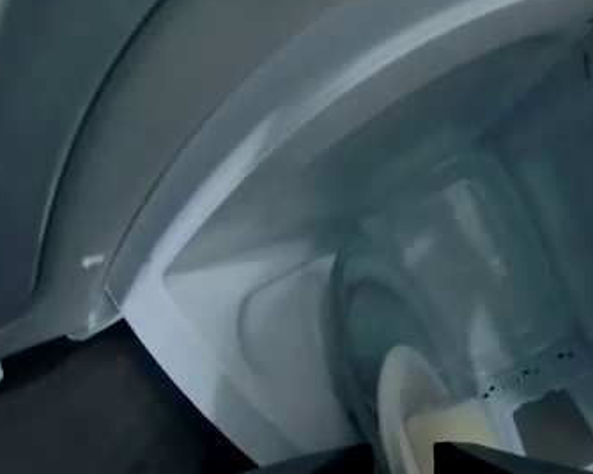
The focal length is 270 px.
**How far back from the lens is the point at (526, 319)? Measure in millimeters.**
Approximately 237 mm.

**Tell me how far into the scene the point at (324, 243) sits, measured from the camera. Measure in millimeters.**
The point at (324, 243) sits about 195 mm away.

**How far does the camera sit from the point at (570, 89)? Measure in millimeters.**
88 mm from the camera.

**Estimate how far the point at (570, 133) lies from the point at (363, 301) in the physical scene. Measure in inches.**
approx 7.4 in

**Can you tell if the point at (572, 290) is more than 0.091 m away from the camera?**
Yes

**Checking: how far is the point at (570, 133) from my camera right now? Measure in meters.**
It's roughly 0.112 m from the lens.

